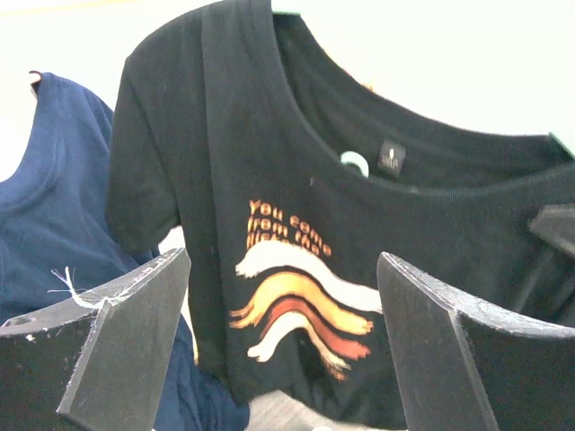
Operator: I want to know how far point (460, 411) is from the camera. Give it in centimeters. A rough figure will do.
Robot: 8
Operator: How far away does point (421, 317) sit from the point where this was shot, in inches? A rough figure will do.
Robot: 4
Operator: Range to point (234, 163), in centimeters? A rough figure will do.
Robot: 26
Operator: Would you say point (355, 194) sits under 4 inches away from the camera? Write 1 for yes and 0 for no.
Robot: 0
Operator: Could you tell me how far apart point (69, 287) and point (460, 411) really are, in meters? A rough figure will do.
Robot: 0.33
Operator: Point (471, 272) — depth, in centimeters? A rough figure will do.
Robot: 23
